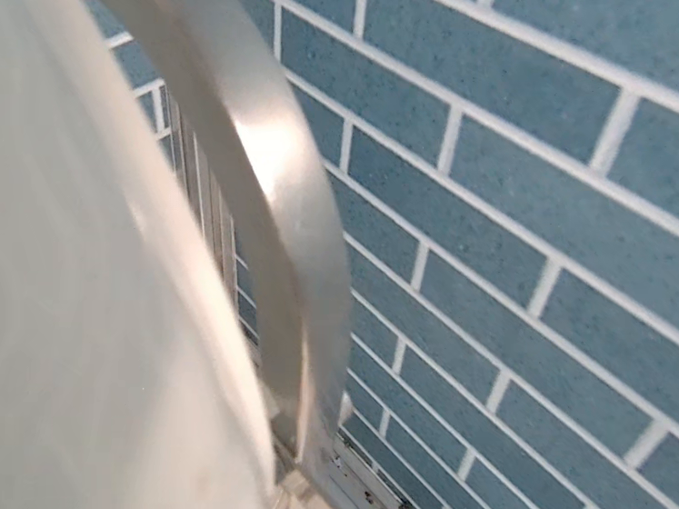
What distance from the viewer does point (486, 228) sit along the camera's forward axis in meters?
0.317

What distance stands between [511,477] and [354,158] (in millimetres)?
199

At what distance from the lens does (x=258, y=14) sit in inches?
14.41

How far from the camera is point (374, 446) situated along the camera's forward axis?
1.701 feet

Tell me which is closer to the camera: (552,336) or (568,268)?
(568,268)

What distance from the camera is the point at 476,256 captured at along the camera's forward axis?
331mm

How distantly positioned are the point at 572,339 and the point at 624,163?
0.092m

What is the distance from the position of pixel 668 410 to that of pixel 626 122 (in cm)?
12.1

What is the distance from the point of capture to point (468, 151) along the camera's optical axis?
30.1 cm

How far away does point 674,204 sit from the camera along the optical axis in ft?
0.804

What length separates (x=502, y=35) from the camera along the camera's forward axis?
258mm

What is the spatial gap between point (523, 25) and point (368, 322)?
233 mm

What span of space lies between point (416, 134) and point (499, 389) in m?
0.143

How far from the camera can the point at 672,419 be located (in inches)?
11.59

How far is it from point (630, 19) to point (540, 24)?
0.032m

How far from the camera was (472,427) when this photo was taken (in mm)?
405

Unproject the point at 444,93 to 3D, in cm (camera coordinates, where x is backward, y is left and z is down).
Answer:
(-29.3, -4.7, -7.1)

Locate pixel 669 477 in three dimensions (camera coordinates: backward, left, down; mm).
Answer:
(-311, -141, 90)

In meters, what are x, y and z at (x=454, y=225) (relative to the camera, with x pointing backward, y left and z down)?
(-0.331, -0.056, -0.015)
